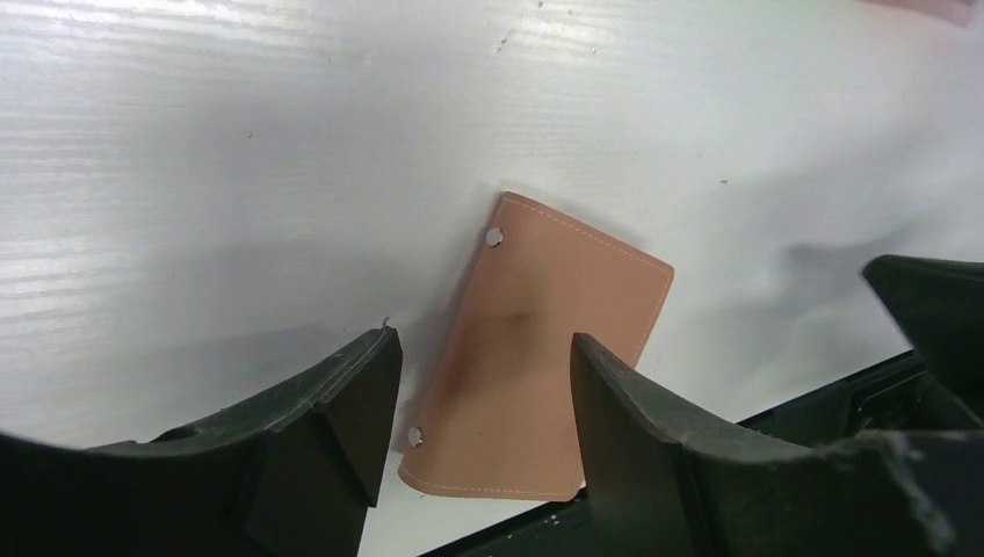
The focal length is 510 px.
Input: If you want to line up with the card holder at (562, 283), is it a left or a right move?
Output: right
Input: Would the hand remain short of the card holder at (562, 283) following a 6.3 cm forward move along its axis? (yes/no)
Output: no
